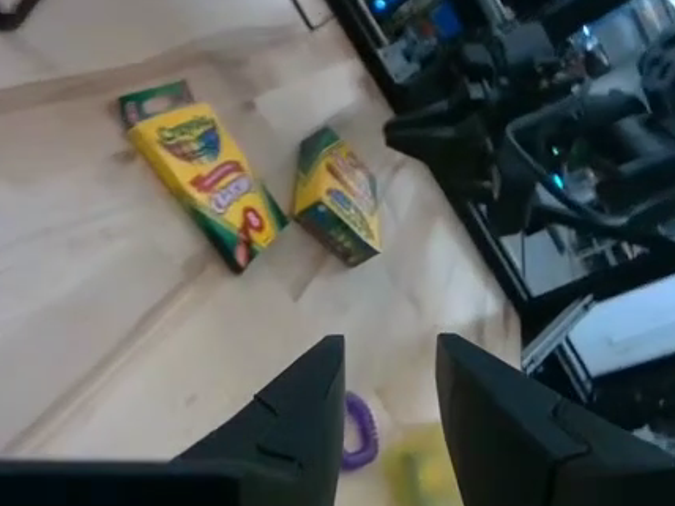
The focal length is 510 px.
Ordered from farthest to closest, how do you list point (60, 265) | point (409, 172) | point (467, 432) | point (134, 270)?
point (409, 172) > point (134, 270) > point (60, 265) > point (467, 432)

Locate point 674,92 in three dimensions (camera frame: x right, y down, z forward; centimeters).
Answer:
(25.3, -12.1, 37.7)

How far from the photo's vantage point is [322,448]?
0.068 m

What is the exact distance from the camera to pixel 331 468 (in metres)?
0.082

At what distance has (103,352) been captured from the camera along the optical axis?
213 millimetres

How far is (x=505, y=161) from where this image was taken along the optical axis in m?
0.362

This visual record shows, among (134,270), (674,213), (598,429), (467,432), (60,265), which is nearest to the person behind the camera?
(598,429)

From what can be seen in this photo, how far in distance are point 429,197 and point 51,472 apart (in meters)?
0.649

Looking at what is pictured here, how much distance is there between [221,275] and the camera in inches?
11.39

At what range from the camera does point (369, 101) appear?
2.076 ft

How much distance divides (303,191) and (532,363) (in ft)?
1.525

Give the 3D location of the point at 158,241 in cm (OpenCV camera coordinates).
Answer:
(-9.1, -0.5, 26.3)

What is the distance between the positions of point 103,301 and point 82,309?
0.034ft

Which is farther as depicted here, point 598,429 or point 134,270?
point 134,270

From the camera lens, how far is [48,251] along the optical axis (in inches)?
8.37

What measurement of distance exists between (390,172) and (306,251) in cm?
24.3

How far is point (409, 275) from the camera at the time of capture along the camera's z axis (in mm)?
504

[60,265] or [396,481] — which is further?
[396,481]

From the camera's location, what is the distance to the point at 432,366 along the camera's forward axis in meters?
0.459

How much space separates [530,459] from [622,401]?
0.894 metres

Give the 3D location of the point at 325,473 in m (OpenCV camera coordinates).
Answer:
(-0.002, 0.032, 0.074)

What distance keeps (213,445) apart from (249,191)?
0.278 meters

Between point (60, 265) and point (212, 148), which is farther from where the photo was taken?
point (212, 148)
